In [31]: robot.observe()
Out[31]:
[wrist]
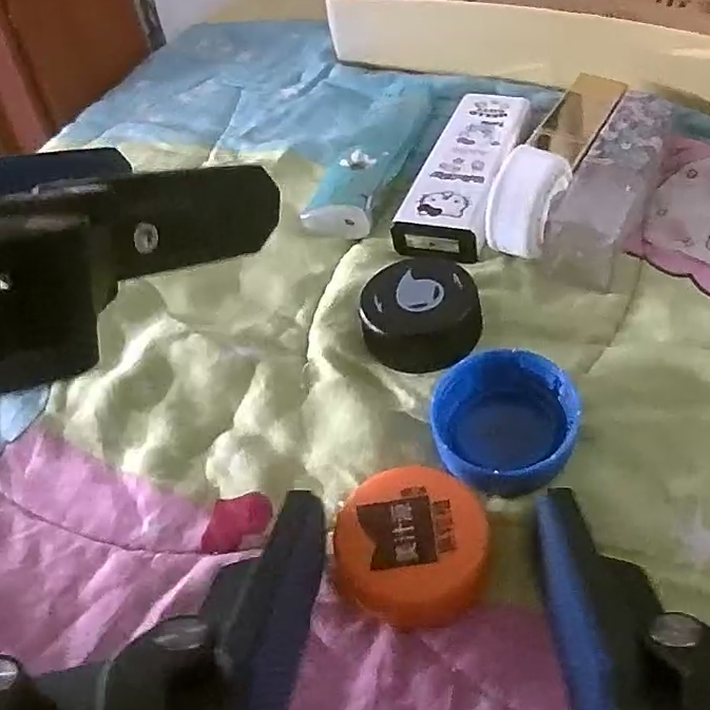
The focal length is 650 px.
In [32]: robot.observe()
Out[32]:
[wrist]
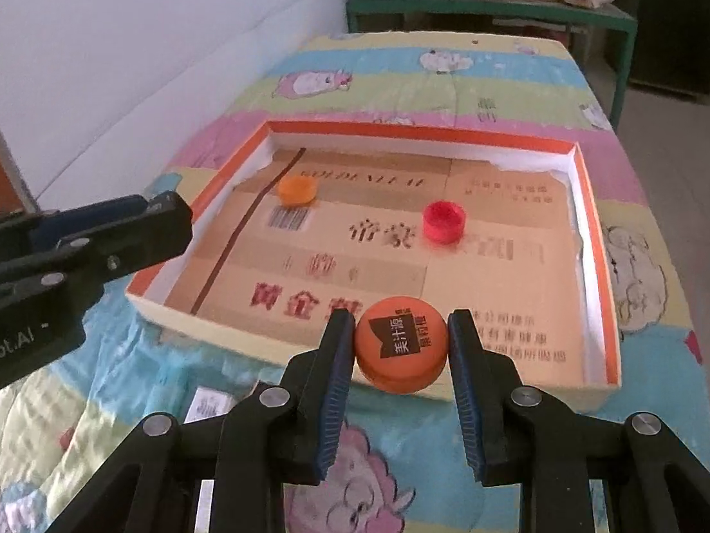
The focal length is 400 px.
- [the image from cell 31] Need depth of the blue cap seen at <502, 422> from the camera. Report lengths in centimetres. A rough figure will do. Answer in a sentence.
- The blue cap seen at <502, 422> appears at a camera distance of 14 cm.
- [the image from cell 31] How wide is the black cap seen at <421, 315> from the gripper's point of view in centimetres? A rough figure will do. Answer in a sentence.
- To grasp the black cap seen at <421, 315>, the gripper must open about 3 cm.
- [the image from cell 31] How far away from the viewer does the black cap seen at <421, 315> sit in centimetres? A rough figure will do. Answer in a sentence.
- The black cap seen at <421, 315> has a depth from the camera of 15 cm.
